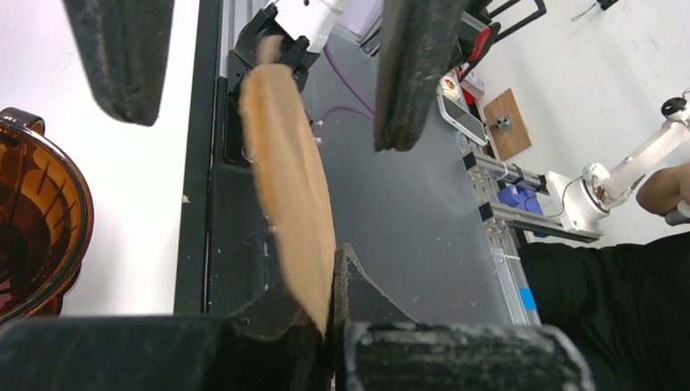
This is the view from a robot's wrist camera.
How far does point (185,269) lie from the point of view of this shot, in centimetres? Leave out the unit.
39.5
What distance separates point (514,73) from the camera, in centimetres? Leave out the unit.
259.8
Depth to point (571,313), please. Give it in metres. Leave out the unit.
0.859
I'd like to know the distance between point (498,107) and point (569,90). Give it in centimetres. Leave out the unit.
47.1
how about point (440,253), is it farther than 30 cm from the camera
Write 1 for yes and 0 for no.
1
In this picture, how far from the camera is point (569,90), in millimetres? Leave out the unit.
2255
